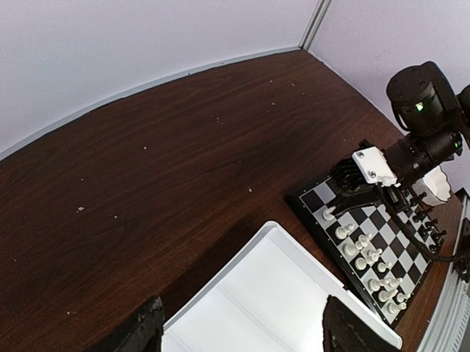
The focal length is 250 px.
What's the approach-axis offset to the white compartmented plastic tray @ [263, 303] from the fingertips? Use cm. Close to 13.7 centimetres.
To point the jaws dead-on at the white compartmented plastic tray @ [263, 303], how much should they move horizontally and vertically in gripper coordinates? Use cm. It's 2.5 centimetres to the right and 17.2 centimetres down.
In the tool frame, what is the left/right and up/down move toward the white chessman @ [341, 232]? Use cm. The in-plane displacement from the gripper axis to the white chessman @ [341, 232] amounts to 14.8 centimetres to the right and 12.5 centimetres down.
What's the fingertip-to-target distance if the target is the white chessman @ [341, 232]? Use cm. My estimate: 29.7 centimetres.
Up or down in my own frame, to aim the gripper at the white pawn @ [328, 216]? To aim directly at the white pawn @ [328, 216], the end effector must shift, in its own frame, down.
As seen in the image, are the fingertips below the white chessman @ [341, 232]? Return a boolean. True.
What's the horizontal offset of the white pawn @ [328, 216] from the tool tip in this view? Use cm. 13.1 centimetres to the right or so.
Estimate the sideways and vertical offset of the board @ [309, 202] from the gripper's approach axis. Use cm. In the gripper's frame, pointing the fingers straight at the board @ [309, 202] calls for a shift of 10.1 centimetres to the right and 9.3 centimetres down.
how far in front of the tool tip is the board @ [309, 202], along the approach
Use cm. 26.5 centimetres along the approach axis.
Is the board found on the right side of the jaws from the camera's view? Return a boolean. true
